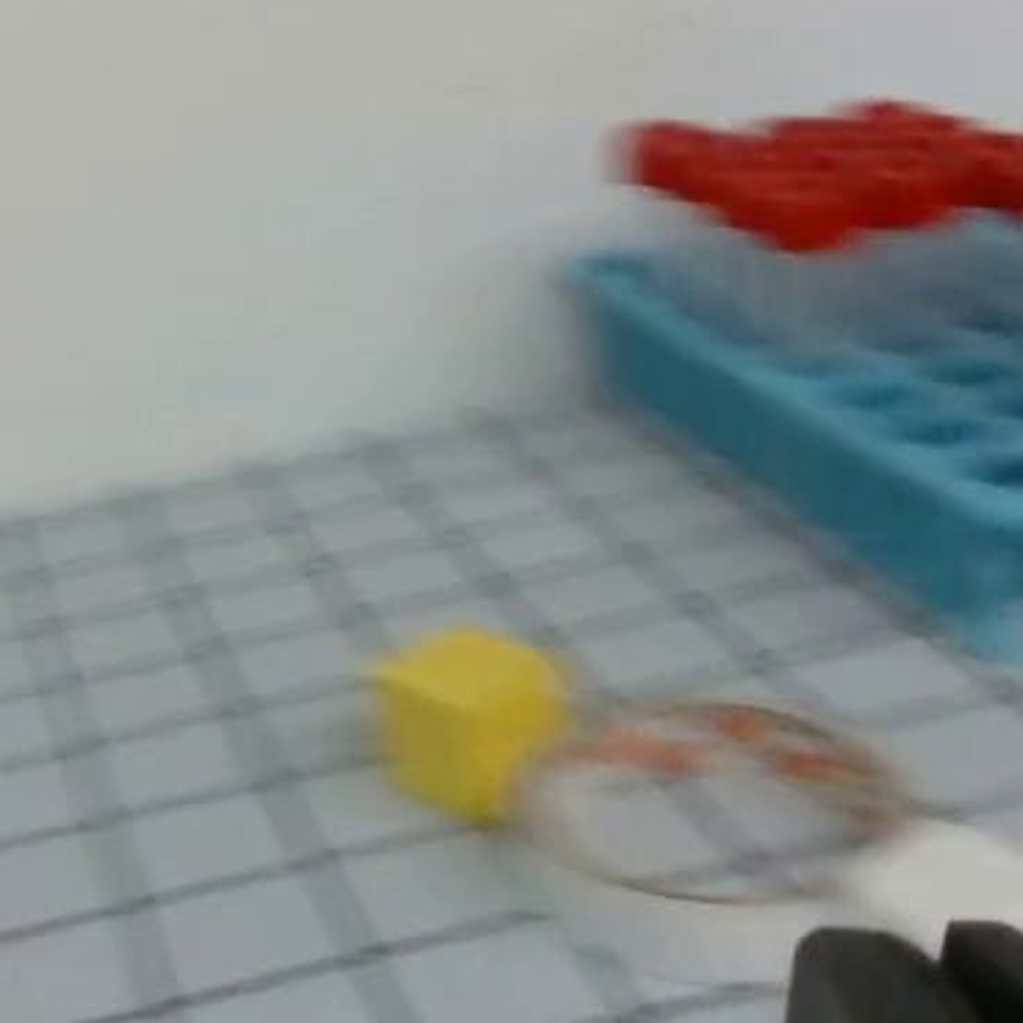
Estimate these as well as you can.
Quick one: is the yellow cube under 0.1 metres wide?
Yes
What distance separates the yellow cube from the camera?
Roughly 0.413 metres
